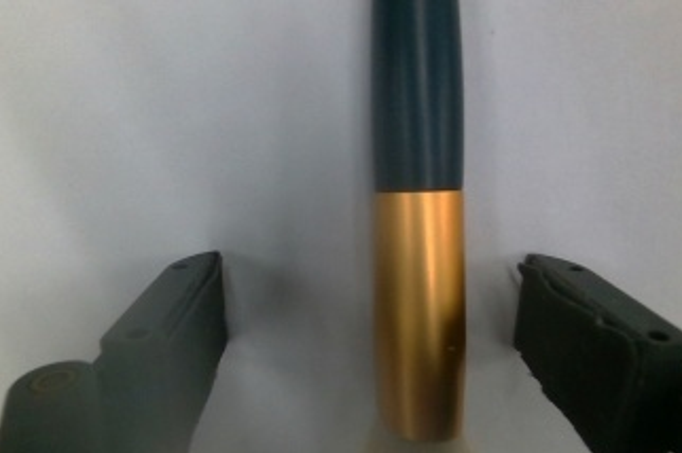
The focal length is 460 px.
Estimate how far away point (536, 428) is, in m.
0.11
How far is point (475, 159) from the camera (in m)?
0.10
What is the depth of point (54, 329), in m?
0.11
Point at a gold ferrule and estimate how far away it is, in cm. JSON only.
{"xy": [418, 223], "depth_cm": 7.2}
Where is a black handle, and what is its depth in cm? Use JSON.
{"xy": [416, 100], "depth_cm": 7.1}
